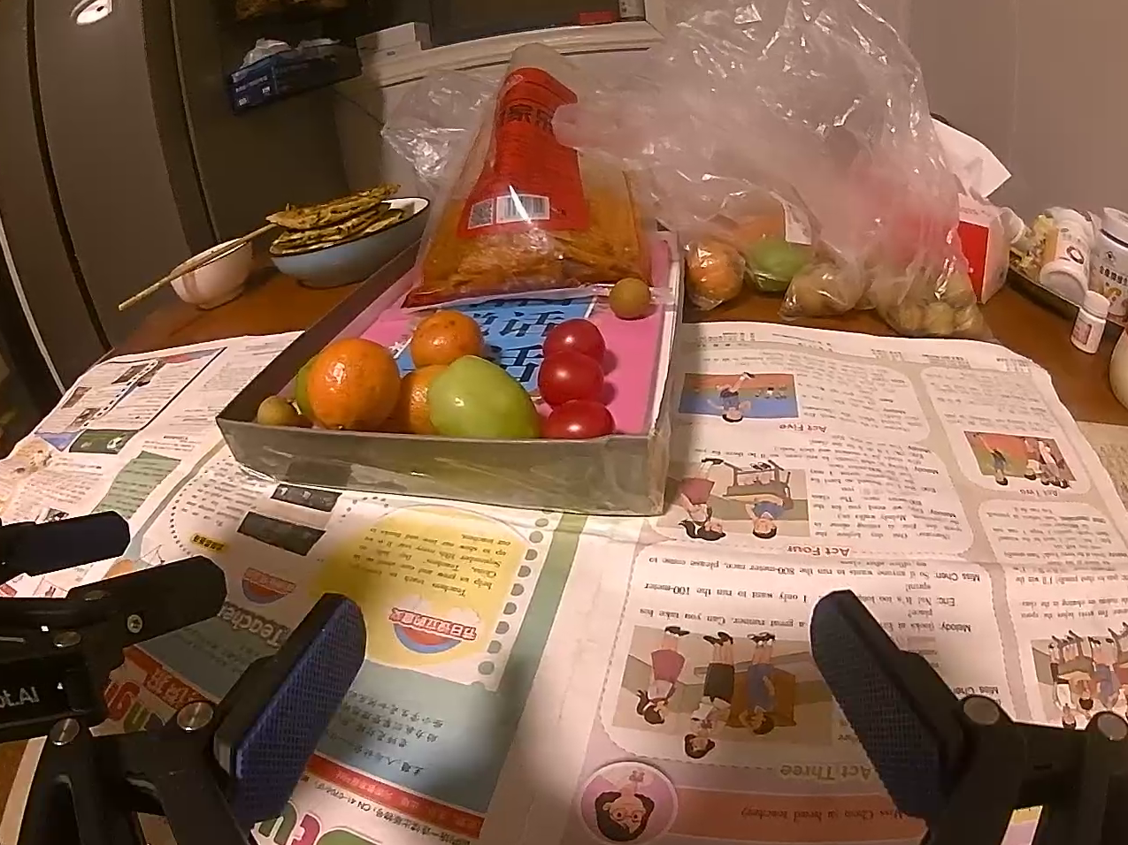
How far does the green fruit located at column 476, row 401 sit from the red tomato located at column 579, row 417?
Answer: Around 41 mm
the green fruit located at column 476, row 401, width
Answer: Around 40 mm
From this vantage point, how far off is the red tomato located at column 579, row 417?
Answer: Around 214 mm
